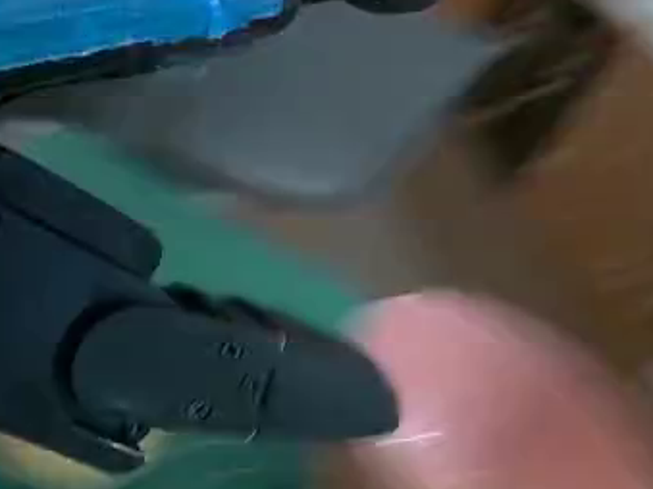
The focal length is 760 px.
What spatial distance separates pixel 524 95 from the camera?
2.958 metres

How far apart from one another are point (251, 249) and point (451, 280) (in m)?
1.475

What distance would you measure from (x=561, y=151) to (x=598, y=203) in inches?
11.17

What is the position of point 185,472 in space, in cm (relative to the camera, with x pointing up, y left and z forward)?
(-10.5, 6.5, 36.0)

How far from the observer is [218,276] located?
1.577 ft

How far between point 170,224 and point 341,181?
62.0 centimetres

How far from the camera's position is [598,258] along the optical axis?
2.351m

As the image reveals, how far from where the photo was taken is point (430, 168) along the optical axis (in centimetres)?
245.6

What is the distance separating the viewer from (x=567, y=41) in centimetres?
284.2

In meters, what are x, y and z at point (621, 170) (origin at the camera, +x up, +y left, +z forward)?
(0.232, -0.907, 2.351)

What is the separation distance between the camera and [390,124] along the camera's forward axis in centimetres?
103.6

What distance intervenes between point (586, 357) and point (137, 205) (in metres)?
1.701

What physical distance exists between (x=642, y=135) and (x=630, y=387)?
826 mm

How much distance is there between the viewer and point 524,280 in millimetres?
2162

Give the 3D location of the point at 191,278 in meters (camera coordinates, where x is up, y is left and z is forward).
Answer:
(-0.020, 0.083, 0.465)

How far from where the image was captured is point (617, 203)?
233.4cm

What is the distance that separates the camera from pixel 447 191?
2.377 metres
